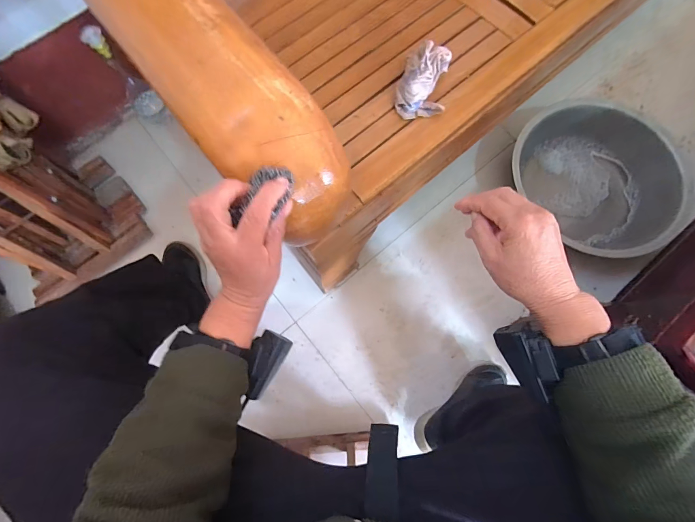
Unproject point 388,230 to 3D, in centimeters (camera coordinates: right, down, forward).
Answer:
(11.3, -8.5, 89.4)

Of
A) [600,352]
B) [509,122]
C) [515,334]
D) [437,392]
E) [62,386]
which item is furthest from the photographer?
[509,122]

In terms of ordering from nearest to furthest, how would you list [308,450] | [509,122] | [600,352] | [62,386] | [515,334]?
[600,352] < [515,334] < [62,386] < [308,450] < [509,122]

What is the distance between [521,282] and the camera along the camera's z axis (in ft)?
0.972

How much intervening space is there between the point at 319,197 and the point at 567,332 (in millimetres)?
261

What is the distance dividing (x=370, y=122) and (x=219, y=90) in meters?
0.319

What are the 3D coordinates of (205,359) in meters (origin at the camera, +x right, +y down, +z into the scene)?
(-0.134, 0.093, 0.305)

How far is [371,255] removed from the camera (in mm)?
899

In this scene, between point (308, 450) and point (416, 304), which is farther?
point (416, 304)

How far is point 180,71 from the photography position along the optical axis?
0.308 metres

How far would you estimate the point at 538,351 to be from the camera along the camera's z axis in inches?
11.35

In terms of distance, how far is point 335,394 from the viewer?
0.795 m

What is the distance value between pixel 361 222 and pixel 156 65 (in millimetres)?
371

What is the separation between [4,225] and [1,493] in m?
0.679

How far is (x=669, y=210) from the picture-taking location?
80.8cm

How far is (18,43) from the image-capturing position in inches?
29.50

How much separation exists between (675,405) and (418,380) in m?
0.612

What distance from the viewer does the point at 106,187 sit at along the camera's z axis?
952mm

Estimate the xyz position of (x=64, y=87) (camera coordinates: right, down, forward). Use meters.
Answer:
(-0.767, -0.469, 0.875)

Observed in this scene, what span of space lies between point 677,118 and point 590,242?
52.3 cm

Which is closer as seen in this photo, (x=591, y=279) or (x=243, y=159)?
(x=243, y=159)

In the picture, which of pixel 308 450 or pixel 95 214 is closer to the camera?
pixel 308 450

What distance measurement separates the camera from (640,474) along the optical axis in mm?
240
